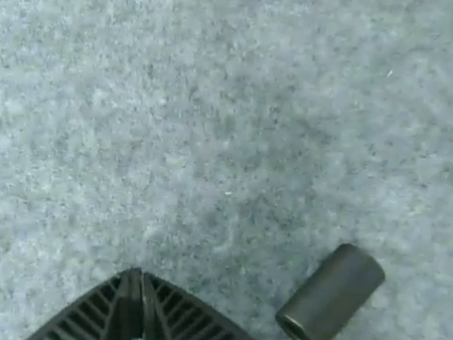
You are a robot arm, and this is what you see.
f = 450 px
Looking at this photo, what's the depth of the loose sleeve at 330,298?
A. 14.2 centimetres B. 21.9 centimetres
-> A. 14.2 centimetres
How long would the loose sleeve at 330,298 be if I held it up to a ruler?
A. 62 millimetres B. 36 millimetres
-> B. 36 millimetres
